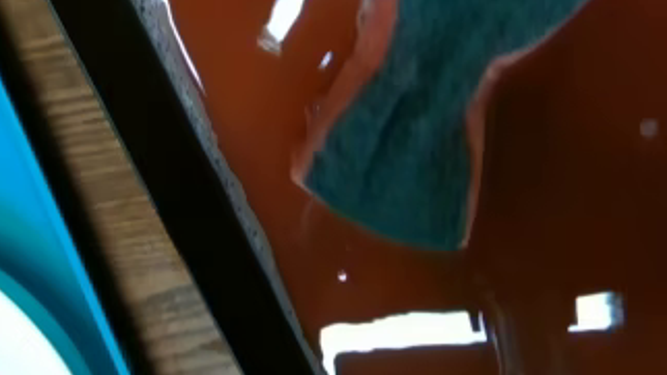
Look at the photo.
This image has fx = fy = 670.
Depth reading at pixel (610, 336)? No need to be exact.
That's 22 cm.
Looking at this photo, what's the depth of the sponge near (454, 56)? No need to be exact.
The sponge near (454, 56) sits about 17 cm away.
What's the z-distance of pixel (402, 27) from the camera? No need to be exact.
Maybe 18 cm.
What's the z-distance of pixel (212, 270) from the camera? No need to be exact.
That's 20 cm.
Looking at this photo, would you say pixel (108, 233) is nearer to the camera than pixel (371, 158)?
nope
i need the depth for pixel (496, 23)
No need to be exact.
Depth: 17 cm.
Length of the straight line joining the sponge near (454, 56) and pixel (108, 233)? No need to be exact.
Looks like 14 cm.
